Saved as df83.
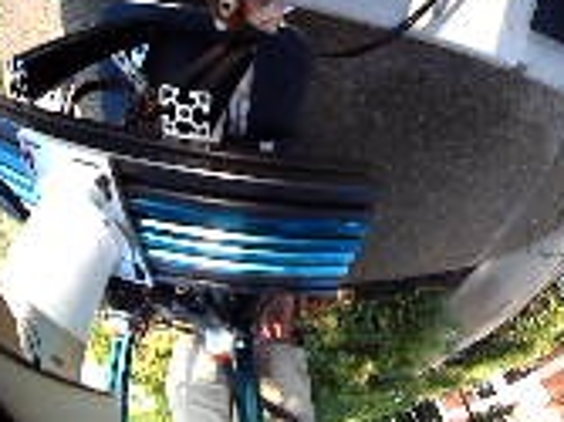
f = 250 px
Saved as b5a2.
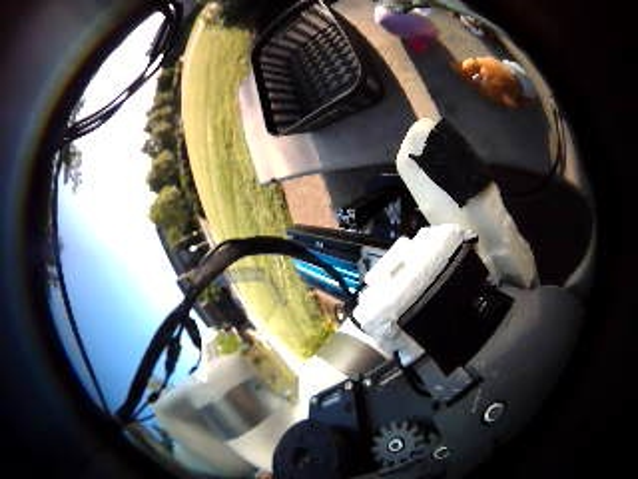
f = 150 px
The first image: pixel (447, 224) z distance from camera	135.5 centimetres.
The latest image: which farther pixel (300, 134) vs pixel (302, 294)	Pixel (302, 294).
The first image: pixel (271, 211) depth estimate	22.3 centimetres.
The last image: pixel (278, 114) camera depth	35.4 centimetres.
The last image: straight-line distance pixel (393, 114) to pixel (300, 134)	31.7 centimetres.
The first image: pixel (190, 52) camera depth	45.0 centimetres.
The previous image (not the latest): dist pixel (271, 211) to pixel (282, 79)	39.1 centimetres.
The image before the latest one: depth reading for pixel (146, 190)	22.0 centimetres.
